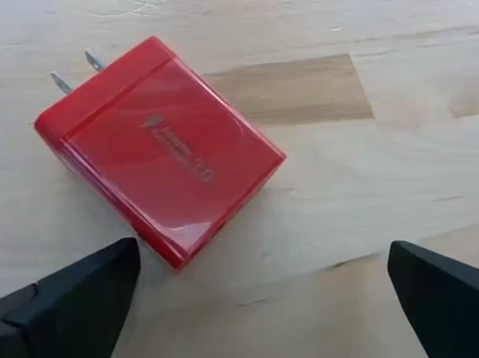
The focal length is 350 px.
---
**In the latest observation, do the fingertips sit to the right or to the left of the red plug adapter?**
Right.

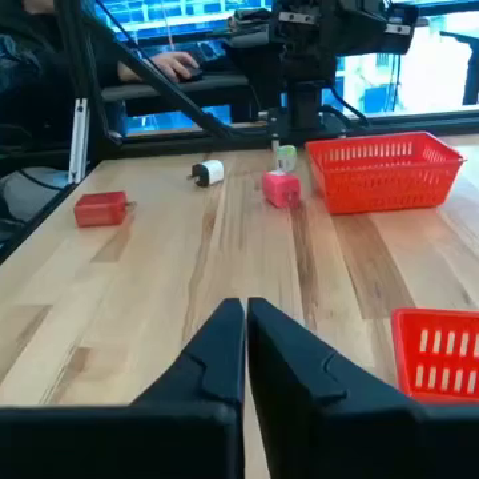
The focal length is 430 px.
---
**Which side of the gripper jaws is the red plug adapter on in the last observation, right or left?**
Left.

